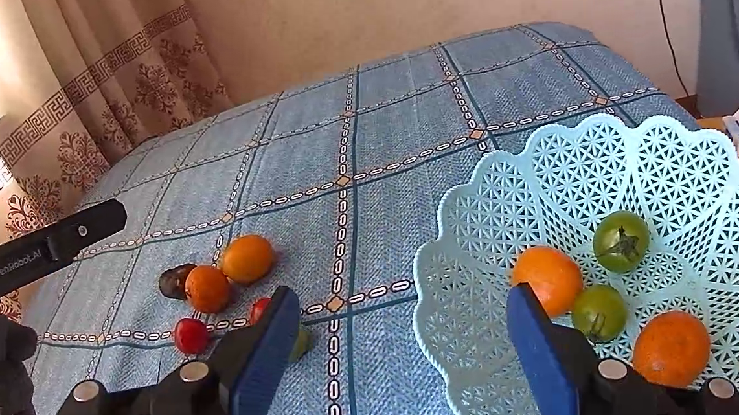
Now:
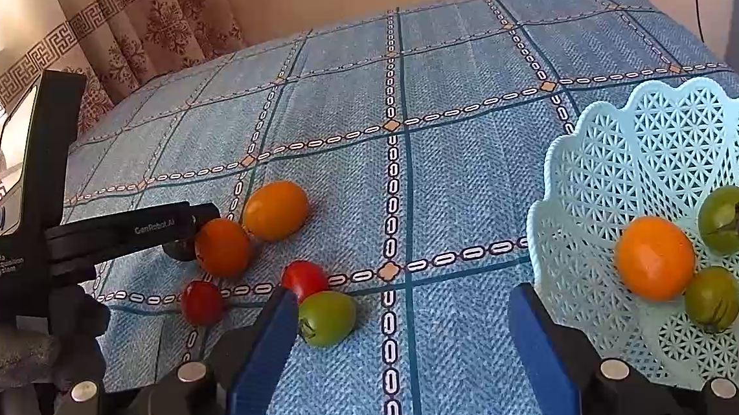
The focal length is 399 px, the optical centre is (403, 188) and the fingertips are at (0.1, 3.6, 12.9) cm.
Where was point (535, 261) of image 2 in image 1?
[418, 289]
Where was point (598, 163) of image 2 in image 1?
[497, 204]
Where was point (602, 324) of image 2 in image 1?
[494, 339]
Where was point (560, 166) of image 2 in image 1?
[454, 210]
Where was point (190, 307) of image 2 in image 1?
[182, 339]
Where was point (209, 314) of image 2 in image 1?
[198, 344]
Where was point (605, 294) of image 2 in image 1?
[501, 314]
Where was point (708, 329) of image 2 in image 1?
[597, 341]
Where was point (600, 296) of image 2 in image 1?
[496, 316]
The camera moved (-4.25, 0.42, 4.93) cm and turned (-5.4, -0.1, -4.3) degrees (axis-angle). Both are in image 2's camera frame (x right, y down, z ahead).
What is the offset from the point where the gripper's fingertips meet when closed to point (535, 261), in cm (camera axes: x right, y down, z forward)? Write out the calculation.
Match in image 1: (418, 289)
Lens distortion: small
Without the rotation = (418, 289) rotated by (5.4, 0.1, 4.3) degrees = (412, 251)
Parallax in x = 412 - 535 = -123 px
Pixels from centre = 412 - 403 = 9 px
Depth = (focal length * move right - pixels from centre * move ahead) / parallax = (399 * (-4.25) - 9 * 4.93) / (-123) = (-1695.75 - 44.37) / (-123) = -1740.12 / (-123) = 14.1 cm
Right of the camera ~ 4.9 cm
Down from the camera ~ 2.7 cm
Offset = (right, down, depth) - fingertips = (4.9, 2.7, 14.1) - (0.1, 3.6, 12.9) = (4.8, -0.9, 1.2) cm
Between the fingers? maybe
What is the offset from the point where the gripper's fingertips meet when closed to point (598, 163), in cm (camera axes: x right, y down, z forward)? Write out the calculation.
Match in image 1: (497, 204)
Lens distortion: too large to triangulate
Depth ~ 18.5 cm
Right of the camera ~ 9.9 cm
Down from the camera ~ -1.3 cm
Offset = (right, down, depth) - fingertips = (9.9, -1.3, 18.5) - (0.1, 3.6, 12.9) = (9.8, -4.9, 5.6) cm
Between the fingers? no
